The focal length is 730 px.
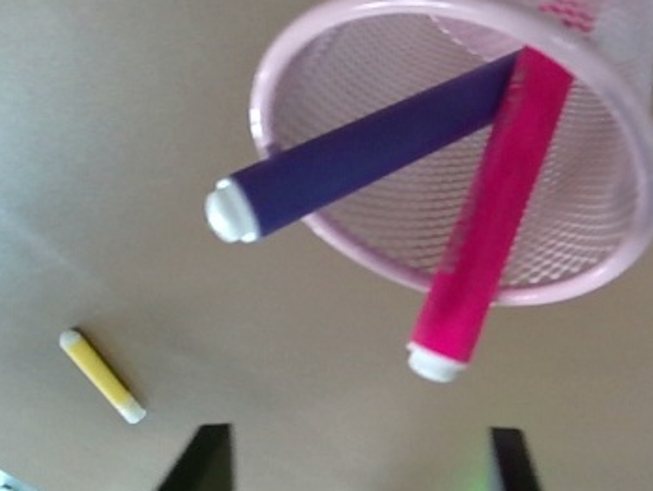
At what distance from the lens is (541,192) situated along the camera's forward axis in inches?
7.18

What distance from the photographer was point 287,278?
409 mm

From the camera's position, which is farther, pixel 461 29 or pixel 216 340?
pixel 216 340

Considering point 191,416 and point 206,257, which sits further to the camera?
point 191,416

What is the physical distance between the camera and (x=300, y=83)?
0.170m

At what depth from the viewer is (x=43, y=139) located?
39.8 centimetres

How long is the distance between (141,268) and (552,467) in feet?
0.958

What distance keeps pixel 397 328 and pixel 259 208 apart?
257 mm

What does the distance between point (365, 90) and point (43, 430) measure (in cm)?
81.0

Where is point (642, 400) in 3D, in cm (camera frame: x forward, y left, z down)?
(36.4, -16.4, 8.1)

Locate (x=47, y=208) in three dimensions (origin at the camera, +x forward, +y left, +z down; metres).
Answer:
(0.457, 0.166, -0.023)

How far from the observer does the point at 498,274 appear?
0.548ft

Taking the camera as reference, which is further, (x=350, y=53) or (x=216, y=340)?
(x=216, y=340)

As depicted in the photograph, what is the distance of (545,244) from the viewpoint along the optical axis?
0.578ft

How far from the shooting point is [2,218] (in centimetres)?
49.0

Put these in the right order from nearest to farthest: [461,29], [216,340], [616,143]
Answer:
1. [616,143]
2. [461,29]
3. [216,340]

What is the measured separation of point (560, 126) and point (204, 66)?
0.170 m

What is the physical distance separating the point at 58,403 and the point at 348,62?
2.254 feet

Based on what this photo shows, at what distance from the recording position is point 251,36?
0.280 m

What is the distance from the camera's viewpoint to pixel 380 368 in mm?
448

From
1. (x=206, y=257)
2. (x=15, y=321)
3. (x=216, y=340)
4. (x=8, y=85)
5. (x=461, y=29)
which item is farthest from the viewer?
(x=15, y=321)

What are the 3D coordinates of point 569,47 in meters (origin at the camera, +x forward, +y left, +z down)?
(0.120, -0.042, -0.034)
